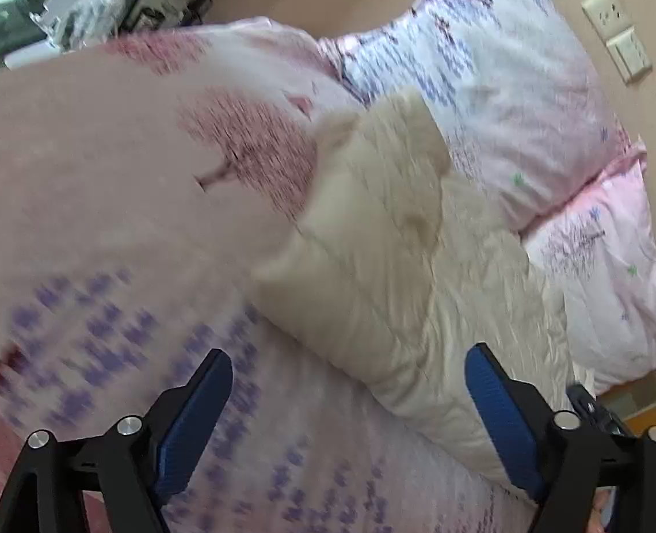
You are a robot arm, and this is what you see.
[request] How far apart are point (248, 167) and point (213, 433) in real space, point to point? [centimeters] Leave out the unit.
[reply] 16.3
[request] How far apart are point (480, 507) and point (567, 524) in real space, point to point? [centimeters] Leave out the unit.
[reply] 25.1
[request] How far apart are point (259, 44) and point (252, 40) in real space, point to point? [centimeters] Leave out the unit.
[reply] 1.0
